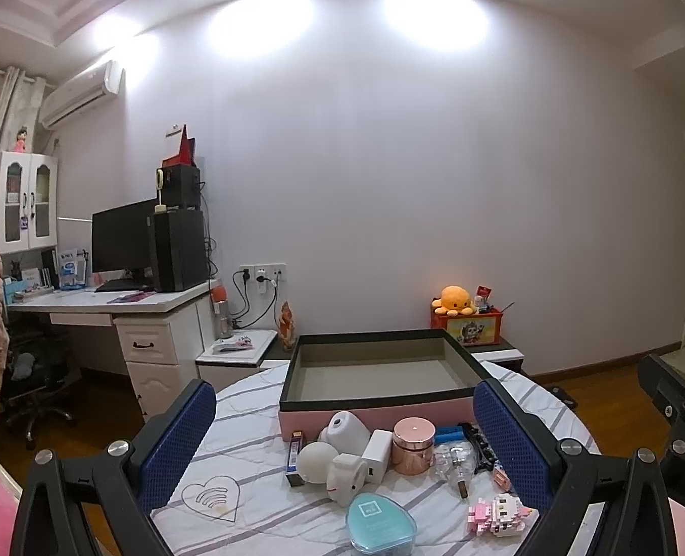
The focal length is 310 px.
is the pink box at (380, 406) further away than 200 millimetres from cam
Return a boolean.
True
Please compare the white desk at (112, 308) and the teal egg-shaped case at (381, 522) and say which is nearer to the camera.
The teal egg-shaped case.
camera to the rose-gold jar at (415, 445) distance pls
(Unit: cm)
27.3 centimetres.
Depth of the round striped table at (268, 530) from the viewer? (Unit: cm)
20.3 centimetres.
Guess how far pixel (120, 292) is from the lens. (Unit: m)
1.297 metres.
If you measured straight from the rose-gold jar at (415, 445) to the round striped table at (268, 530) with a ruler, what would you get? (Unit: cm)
16.5 centimetres.
